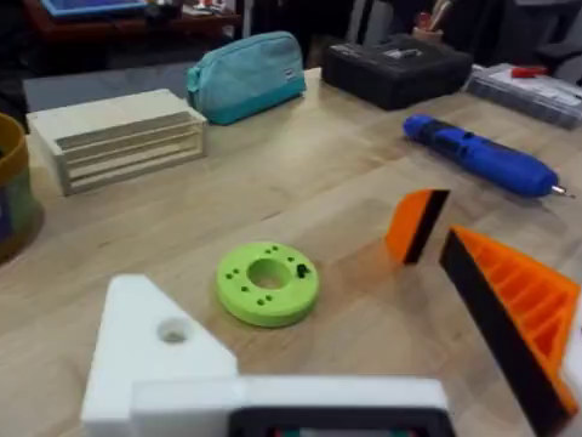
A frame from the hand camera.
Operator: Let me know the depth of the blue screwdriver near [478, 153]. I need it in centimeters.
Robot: About 55.8 centimeters.
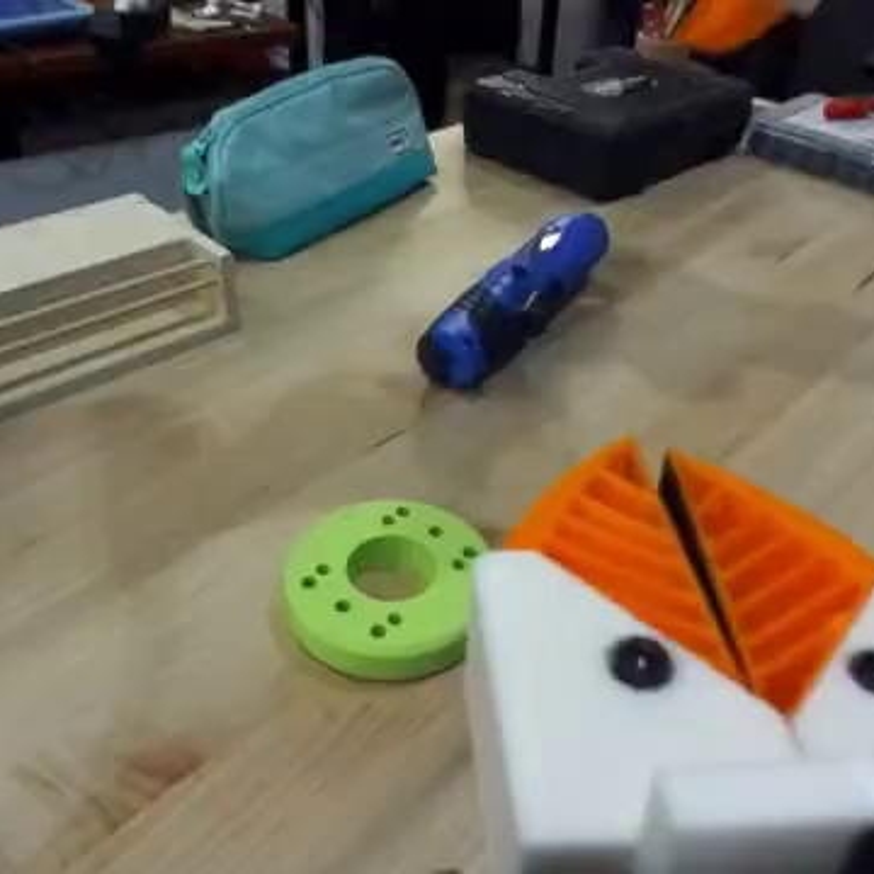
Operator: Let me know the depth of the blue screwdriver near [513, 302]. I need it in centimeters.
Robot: About 51.7 centimeters.
